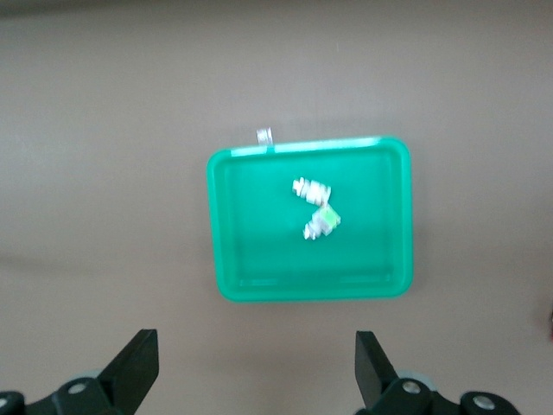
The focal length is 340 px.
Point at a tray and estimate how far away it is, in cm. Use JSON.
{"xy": [251, 251], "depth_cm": 60.0}
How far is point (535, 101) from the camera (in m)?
0.53
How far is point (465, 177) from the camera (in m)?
0.55
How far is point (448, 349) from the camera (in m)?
0.59
